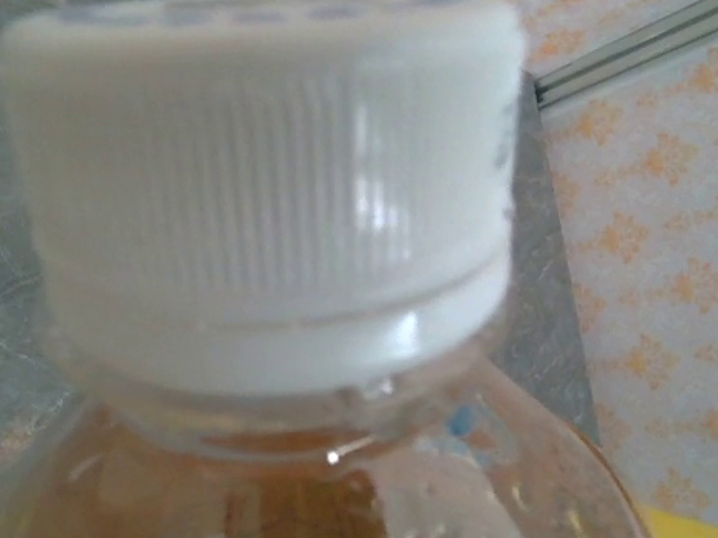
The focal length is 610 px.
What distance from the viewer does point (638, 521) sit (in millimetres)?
78

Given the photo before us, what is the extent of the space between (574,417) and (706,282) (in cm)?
20.2

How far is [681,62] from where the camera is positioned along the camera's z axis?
0.68 metres

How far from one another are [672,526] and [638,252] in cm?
67.5

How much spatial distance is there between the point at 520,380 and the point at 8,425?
415 millimetres

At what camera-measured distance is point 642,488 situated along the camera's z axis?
66.2cm

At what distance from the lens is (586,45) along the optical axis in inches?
27.79

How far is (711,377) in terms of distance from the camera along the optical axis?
0.63 metres

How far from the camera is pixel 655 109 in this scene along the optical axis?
0.70 meters

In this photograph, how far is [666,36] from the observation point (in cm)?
67.3

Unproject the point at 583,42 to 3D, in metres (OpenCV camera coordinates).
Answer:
(0.247, -0.251, 0.697)

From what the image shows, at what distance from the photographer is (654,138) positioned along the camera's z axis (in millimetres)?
696

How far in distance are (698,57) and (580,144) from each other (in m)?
0.14

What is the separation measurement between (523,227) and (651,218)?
0.18 metres

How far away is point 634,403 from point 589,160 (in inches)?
11.17

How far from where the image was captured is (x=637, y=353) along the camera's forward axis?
68.3 centimetres

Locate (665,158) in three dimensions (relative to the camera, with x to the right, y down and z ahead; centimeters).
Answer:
(33.0, -11.9, 68.7)

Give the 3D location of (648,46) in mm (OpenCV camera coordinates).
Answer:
(311, -240, 686)
